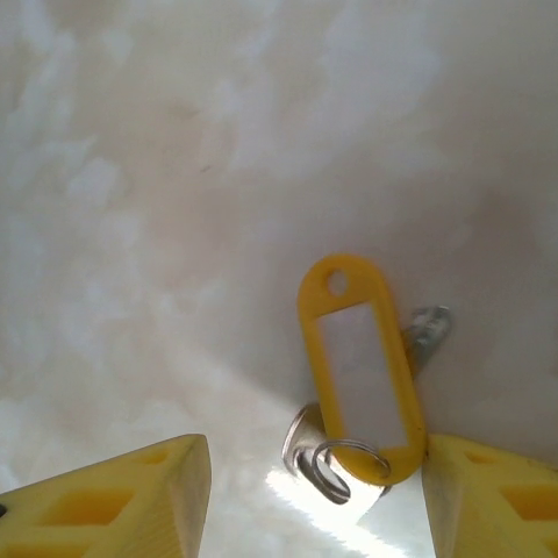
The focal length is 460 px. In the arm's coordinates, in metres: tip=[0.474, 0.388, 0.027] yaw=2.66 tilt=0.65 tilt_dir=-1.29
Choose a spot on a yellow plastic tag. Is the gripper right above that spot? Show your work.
Yellow plastic tag: at (358, 360)
Where the gripper would land: (334, 443)
Gap right in the picture ≈ 0.006 m
Gap up in the picture ≈ 0.019 m
Picture right, in the arm's axes = (cos(yaw), sin(yaw)) = (cos(2.66), sin(2.66)) = (-0.886, 0.463)
Picture up, in the arm's axes = (-sin(yaw), cos(yaw)) = (-0.463, -0.886)
Move = gap right · picture right + gap up · picture up = 0.006 · (-0.886, 0.463) + 0.019 · (-0.463, -0.886) = (-0.014, -0.014) m
Target = tip + move = (0.474, 0.388) + (-0.014, -0.014) = (0.460, 0.374) m
Distance to move = √((-0.014)² + (-0.014)²) = 0.01980 m
Lined up (within 0.02 m)? 0.01980 < 0.02, so yes
